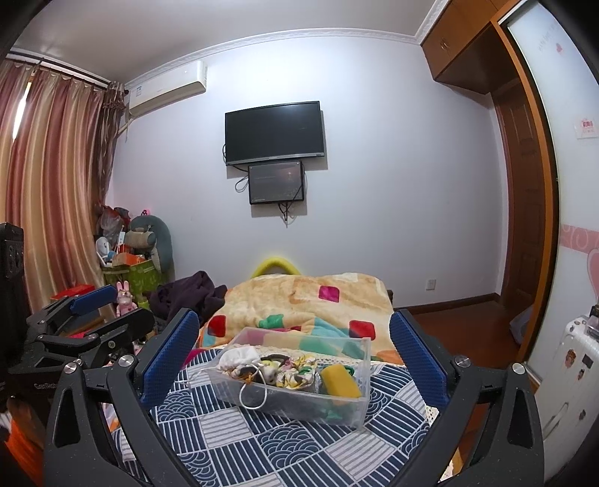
Where along the depth axis is pixel <372, 201>, counting from the camera? Answer: 1.59 m or so.
Where along the depth axis is pixel <429, 154>, counting from the camera? Answer: 1.47 m or so.
Where along the depth axis is pixel <478, 288>, counting from the camera? Answer: 1.62 m or so.
Where along the depth axis is pixel <215, 197>, counting from the camera? Answer: 1.69 m or so.
Where along the depth axis is pixel <400, 88>, counting from the camera? Answer: 1.38 m or so.
Where along the depth axis is pixel <175, 223>, counting from the camera? Answer: 1.75 m or so.
